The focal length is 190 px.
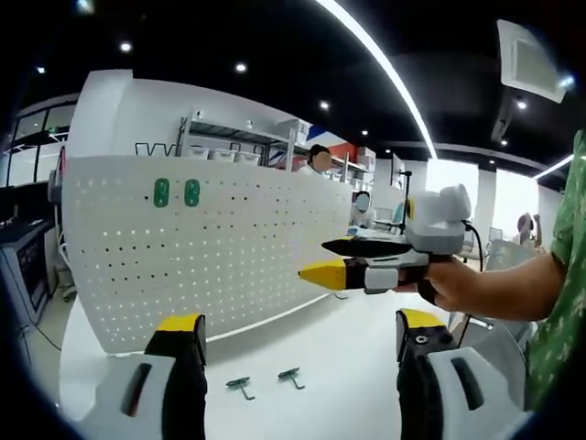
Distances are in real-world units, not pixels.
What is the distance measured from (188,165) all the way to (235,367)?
37.4cm

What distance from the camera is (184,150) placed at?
1655 mm

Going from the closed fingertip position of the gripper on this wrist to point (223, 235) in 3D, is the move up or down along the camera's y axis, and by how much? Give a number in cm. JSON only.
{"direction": "up", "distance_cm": 3.1}

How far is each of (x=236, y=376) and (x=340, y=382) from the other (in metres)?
0.195

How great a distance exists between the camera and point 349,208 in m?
0.607

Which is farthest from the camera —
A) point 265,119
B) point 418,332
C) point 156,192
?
point 265,119

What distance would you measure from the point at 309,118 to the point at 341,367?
4066 millimetres

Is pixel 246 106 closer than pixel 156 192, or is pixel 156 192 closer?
pixel 156 192

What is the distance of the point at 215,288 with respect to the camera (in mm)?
339

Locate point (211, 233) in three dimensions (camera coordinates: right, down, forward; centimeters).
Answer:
(-15.2, 1.6, 31.7)

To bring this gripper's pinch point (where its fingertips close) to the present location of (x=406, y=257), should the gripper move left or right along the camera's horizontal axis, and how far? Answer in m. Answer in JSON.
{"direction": "right", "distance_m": 0.113}

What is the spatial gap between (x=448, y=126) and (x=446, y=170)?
5.623ft

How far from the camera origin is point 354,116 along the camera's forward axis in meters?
3.663

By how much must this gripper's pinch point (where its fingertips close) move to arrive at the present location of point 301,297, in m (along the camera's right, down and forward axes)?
(0.014, 0.159, 0.406)

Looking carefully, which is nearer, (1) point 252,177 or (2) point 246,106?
(1) point 252,177

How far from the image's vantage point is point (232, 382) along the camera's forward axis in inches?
9.27

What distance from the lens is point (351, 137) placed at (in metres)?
4.618

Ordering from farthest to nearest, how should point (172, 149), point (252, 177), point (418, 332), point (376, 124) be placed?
point (376, 124), point (172, 149), point (252, 177), point (418, 332)

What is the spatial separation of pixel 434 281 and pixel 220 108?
3112 millimetres

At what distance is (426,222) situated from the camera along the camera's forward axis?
0.162 metres

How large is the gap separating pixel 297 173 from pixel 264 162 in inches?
112.83

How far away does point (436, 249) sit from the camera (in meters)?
0.160

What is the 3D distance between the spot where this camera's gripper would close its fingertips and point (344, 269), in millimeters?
72

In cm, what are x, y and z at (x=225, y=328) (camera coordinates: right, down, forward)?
(-16.1, 23.4, 36.9)

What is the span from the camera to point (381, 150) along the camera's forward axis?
16.596 ft

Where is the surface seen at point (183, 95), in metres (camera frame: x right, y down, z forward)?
(-1.593, -1.796, 1.911)

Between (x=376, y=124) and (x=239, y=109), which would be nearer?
(x=239, y=109)
